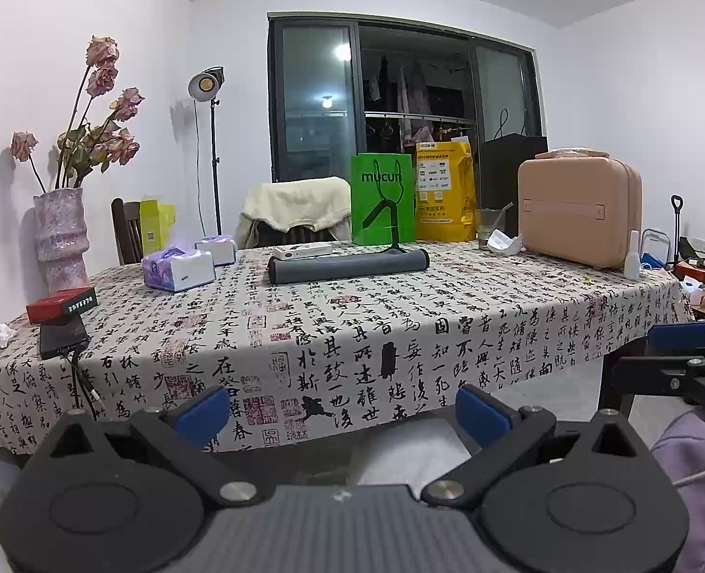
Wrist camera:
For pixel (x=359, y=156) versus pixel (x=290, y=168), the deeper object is pixel (x=290, y=168).
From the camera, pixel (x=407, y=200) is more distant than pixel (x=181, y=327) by 616 millimeters.
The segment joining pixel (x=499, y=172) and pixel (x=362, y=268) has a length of 618 millimeters.
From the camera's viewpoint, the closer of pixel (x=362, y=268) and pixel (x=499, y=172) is pixel (x=362, y=268).
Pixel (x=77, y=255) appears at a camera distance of 603 millimeters.
